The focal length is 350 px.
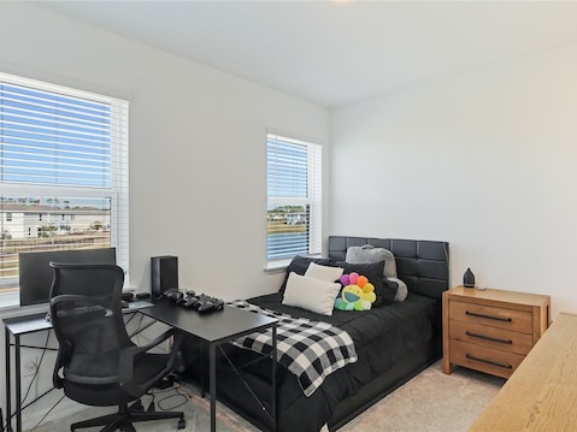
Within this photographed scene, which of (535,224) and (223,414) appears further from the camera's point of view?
(535,224)

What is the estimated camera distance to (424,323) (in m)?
3.01

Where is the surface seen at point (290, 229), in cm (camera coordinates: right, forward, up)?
(4, 406, -15)

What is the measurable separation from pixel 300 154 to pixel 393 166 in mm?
1092

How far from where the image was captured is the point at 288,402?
204cm

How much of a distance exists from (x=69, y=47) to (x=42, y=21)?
190 millimetres

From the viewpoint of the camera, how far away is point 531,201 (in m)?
2.85

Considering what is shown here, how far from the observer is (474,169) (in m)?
3.18

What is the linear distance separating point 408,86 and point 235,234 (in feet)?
7.60

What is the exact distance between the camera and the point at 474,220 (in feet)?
10.4

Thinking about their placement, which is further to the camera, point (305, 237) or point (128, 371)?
point (305, 237)

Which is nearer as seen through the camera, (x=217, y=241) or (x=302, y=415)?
(x=302, y=415)

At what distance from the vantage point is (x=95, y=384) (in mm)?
1897

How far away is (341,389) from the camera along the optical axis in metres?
2.14

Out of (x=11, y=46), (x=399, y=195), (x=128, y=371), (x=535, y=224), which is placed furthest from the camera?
(x=399, y=195)

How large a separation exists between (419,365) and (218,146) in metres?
2.61

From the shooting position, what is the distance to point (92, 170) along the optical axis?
267 centimetres

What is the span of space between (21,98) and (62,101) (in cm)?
23

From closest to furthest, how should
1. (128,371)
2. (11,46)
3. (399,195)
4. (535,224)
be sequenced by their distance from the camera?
(128,371) < (11,46) < (535,224) < (399,195)

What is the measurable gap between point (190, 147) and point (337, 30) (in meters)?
1.53

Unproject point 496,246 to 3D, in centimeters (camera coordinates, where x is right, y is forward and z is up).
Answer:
(185, 304, -27)

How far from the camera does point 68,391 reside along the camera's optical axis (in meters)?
1.95

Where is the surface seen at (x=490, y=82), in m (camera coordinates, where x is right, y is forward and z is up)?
(1.82, 3.07, 1.20)
